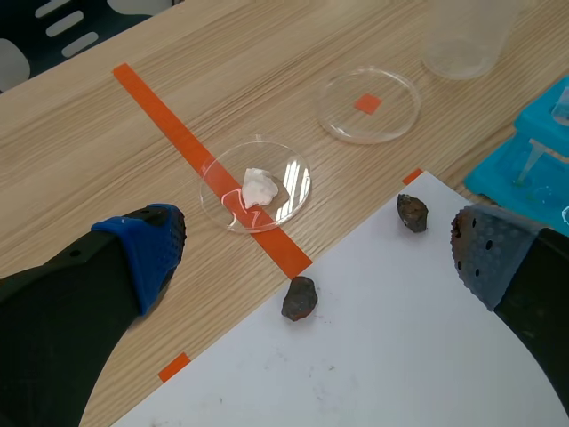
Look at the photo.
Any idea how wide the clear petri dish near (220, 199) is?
91 millimetres
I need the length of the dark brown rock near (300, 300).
27 millimetres
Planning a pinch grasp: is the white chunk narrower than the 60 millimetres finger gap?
Yes
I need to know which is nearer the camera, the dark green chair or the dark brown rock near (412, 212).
The dark brown rock
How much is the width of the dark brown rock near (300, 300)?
19 millimetres
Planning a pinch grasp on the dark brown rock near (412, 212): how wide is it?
19 millimetres
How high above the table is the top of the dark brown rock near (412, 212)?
21 millimetres
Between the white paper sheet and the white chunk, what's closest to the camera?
The white paper sheet
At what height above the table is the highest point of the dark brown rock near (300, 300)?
21 millimetres
